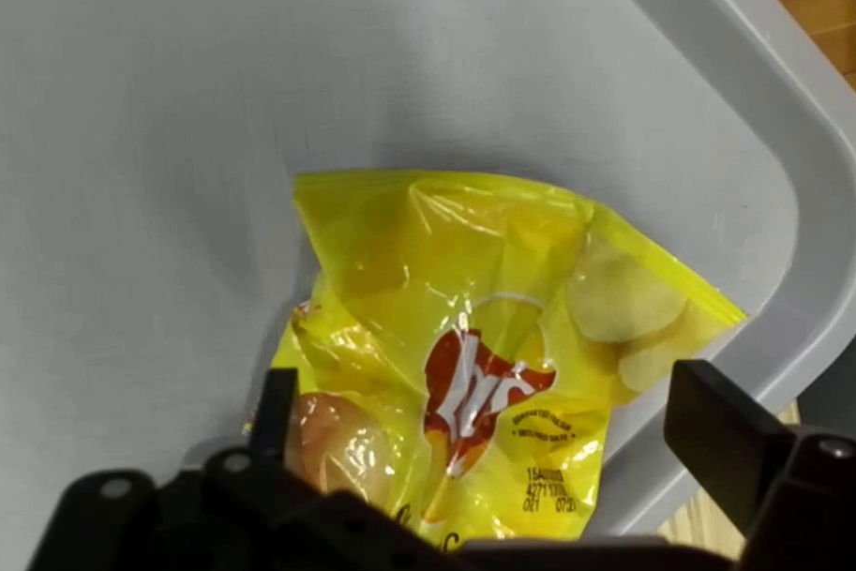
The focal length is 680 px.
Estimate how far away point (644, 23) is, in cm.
19.1
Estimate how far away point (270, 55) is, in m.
0.19
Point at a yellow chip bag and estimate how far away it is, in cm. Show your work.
Location: (502, 313)
Edge pixels: (282, 338), (652, 383)
Size in pixels = √((652 - 282)² + (383 - 338)²) = 373 px
Actual size ≈ 10.5 cm
Depth = focal length × actual size / size in pixels = 680 × 10.5 / 373 = 19.1 cm
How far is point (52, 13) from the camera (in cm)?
18.0
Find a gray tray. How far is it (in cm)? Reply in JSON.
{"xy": [35, 142], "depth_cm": 18.9}
